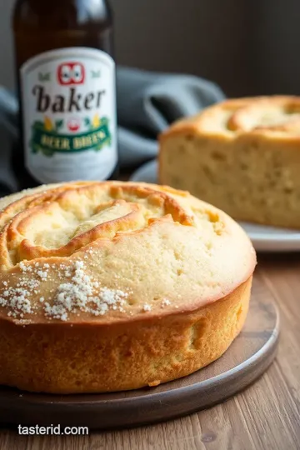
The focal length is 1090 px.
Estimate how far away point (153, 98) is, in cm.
79.8
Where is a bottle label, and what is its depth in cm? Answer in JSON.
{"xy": [69, 116], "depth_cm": 67.3}
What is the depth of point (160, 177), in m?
0.715
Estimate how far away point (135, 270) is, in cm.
49.7
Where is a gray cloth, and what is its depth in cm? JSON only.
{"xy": [156, 107], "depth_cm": 80.5}
